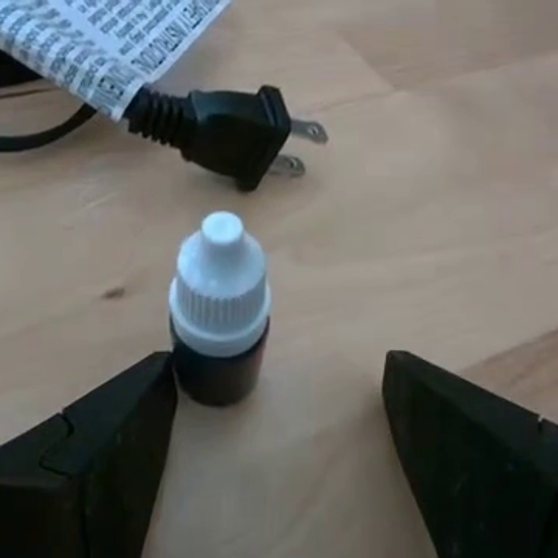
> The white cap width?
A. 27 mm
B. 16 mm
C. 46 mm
B. 16 mm
